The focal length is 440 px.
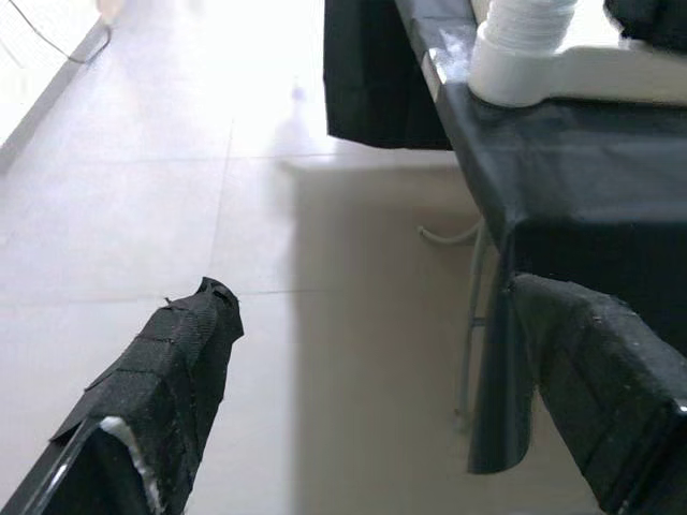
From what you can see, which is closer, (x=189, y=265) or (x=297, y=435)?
(x=297, y=435)

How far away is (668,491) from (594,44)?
0.30 m

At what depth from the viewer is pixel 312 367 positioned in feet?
2.92

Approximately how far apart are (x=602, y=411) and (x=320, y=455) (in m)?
0.80

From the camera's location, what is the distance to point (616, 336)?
7.1 centimetres

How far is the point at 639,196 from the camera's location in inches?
9.81

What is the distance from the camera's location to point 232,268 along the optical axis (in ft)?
3.40

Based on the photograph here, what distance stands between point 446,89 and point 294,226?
832 millimetres

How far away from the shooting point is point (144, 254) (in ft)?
3.47

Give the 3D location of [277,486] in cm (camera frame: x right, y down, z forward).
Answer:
(-12.3, 39.9, 77.0)

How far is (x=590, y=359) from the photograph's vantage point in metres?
0.07

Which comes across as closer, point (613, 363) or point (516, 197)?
point (613, 363)

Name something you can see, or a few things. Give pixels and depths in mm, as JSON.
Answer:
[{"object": "black-draped table", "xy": [536, 204], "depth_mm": 238}]

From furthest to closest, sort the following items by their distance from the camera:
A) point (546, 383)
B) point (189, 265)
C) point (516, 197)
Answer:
point (189, 265)
point (516, 197)
point (546, 383)

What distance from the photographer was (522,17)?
263mm

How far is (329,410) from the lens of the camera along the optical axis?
0.84m

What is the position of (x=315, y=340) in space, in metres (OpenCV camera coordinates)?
(-0.068, 0.171, 0.926)

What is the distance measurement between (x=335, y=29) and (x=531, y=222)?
804mm
